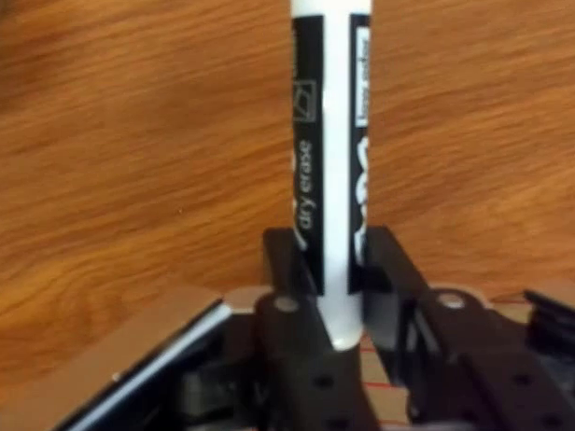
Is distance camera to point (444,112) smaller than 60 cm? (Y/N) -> Y
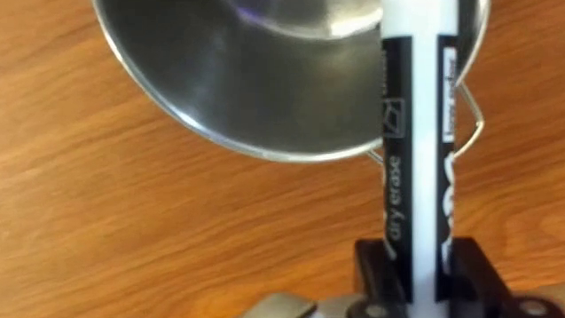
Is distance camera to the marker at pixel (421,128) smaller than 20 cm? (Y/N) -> Y
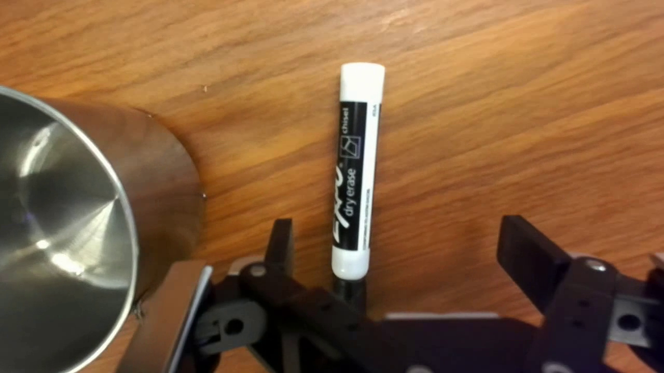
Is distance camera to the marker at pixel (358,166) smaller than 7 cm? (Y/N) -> N
